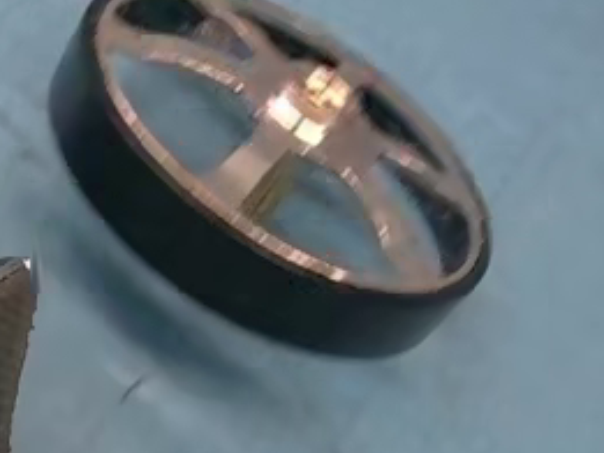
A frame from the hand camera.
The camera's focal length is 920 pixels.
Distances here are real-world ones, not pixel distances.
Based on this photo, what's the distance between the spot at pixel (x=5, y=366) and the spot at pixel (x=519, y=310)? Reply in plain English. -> 13.9 cm
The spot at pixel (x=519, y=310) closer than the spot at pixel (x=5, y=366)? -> No.
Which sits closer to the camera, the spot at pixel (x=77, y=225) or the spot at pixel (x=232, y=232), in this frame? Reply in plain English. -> The spot at pixel (x=232, y=232) is closer.
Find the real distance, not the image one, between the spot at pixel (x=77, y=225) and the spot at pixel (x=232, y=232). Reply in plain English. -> Estimated: 4.4 cm.
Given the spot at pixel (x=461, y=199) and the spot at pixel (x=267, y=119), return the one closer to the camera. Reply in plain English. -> The spot at pixel (x=267, y=119) is closer.
